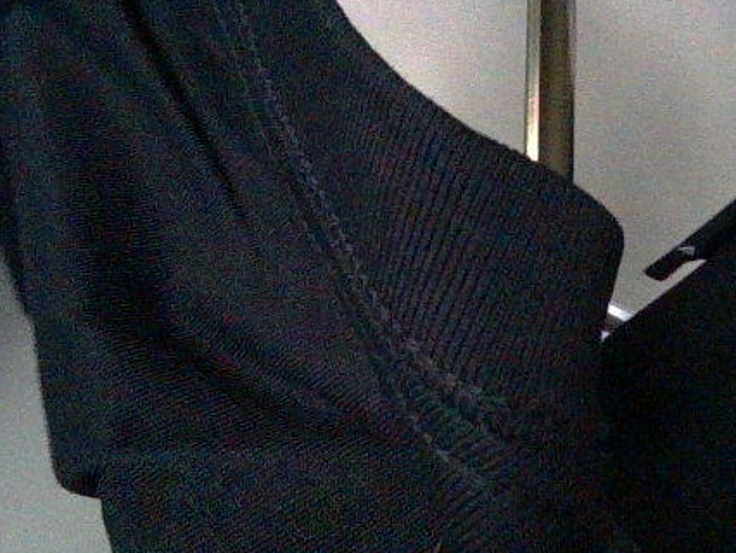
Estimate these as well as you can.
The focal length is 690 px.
**For this image, determine the depth of the point at (365, 102). Answer in a sentence.**
I'd say 3.5 inches.

**Work out how far the point at (491, 510) is from the point at (149, 228). Tell me briefly.**
Roughly 3.5 inches.

**Calculate the distance from the point at (375, 225) to the point at (223, 247). Tell me briefly.**
1.8 inches or so.

**Depth-wise, which is further back, the point at (491, 510) or the point at (149, 228)? Tell me briefly.**
The point at (149, 228), I'd say.

**Is the point at (344, 379) in excess of 4.9 inches from the lens?**
no

**Range to the point at (223, 247)? Tell me briefly.**
Estimated at 4.7 inches.

**Estimate the distance between the camera and the point at (475, 408). Answer in a sentence.**
I'd estimate 2.7 inches.

**Give me the depth of the point at (375, 225). Tell me briefly.**
3.3 inches, roughly.

